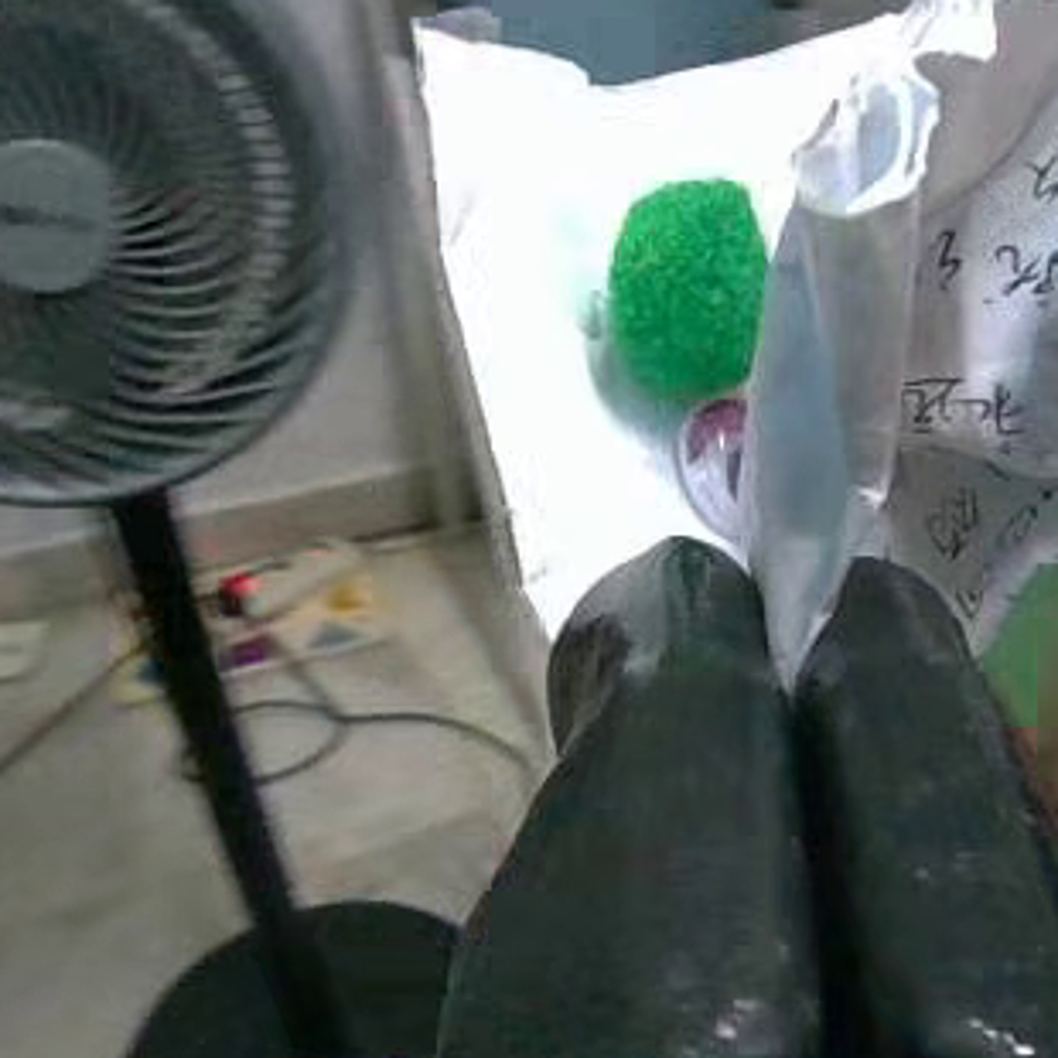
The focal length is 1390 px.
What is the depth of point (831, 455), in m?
0.089
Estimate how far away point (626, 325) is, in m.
0.121
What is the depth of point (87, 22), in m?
0.560
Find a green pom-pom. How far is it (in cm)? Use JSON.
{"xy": [691, 264], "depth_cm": 11.7}
